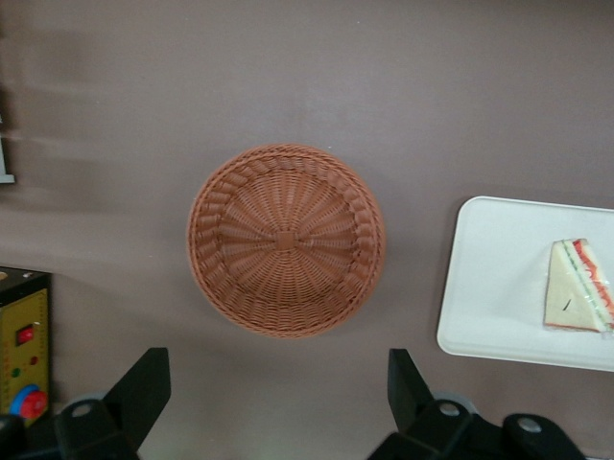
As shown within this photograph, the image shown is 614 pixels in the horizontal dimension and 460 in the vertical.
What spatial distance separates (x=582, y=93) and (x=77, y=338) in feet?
2.993

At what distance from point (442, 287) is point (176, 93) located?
1.722 ft

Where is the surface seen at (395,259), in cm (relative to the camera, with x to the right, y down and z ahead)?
(14.0, 3.9, 60.4)

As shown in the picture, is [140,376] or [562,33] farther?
[562,33]

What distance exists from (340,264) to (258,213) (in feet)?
0.502

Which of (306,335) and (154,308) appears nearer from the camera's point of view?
(306,335)

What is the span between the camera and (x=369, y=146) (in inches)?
22.59

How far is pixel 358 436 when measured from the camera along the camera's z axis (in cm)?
66.5

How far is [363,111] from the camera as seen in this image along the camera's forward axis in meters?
0.565

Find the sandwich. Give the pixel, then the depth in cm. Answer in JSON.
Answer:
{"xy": [576, 300], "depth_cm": 60.0}

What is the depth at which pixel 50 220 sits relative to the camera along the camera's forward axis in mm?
618

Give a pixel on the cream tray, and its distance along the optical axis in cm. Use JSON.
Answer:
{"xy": [489, 287], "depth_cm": 60.4}

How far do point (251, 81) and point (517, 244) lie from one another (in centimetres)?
48.8

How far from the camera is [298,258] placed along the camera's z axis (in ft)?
1.964

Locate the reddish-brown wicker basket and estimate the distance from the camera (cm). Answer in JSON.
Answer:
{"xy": [286, 240], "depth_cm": 59.3}

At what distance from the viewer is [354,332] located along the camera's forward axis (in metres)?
0.630

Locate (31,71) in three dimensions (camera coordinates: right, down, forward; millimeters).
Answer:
(-432, -254, 575)

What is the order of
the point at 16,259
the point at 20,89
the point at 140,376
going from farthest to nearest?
the point at 16,259
the point at 20,89
the point at 140,376

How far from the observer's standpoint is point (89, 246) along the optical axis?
2.045 feet

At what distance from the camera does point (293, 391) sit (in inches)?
25.79
